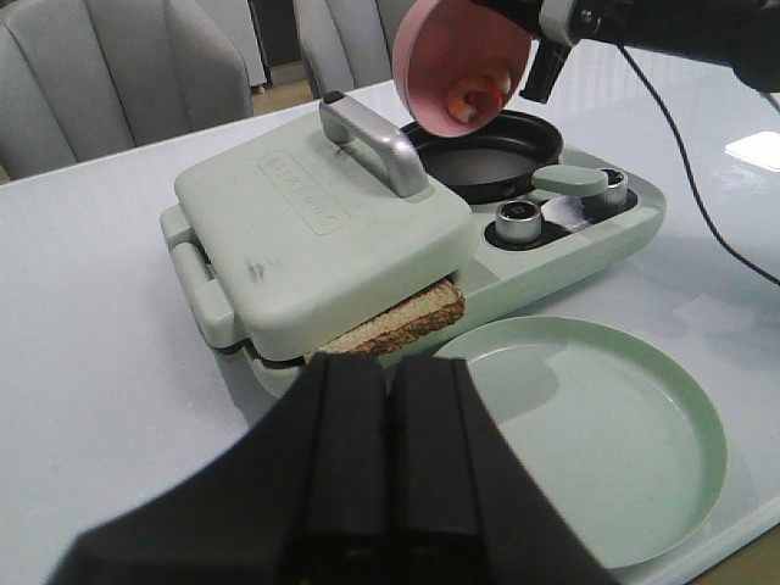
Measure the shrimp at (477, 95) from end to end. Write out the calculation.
Actual size ≈ 6.1 cm
Opposite edges: (451, 113), (510, 75)
Size in pixels = √((510 − 451)² + (113 − 75)²) = 70 px
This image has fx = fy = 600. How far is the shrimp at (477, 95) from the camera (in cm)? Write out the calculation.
Distance = focal length × actual size / size in pixels = 600 × 6.1 / 70 = 52.3 cm
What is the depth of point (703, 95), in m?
0.778
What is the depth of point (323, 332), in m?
0.360
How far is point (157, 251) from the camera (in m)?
0.612
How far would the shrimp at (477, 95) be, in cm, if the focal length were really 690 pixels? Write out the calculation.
Distance = focal length × actual size / size in pixels = 690 × 6.1 / 70 = 60.1 cm
